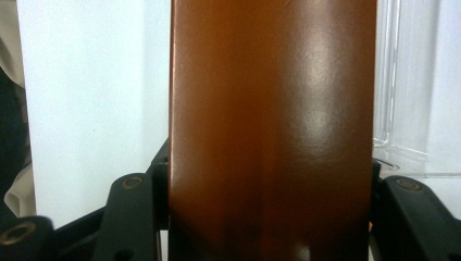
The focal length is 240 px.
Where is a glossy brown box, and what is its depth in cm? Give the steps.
Position in the image: (273, 58)
Endpoints: (171, 128), (371, 131)
Apparent size = √((371 − 171)² + (131 − 128)²) = 200 px
True size ≈ 5.8 cm
Depth = focal length × true size / apparent size = 240 × 5.8 / 200 = 7.0 cm
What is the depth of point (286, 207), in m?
0.07
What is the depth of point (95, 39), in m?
0.20
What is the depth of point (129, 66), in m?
0.20
